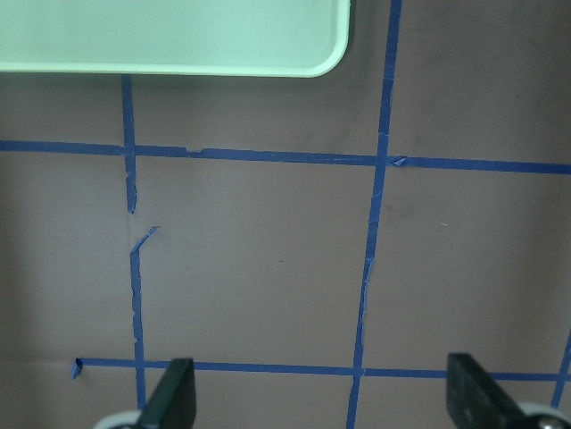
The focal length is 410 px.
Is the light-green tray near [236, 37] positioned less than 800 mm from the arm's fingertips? yes
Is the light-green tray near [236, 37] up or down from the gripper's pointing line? up
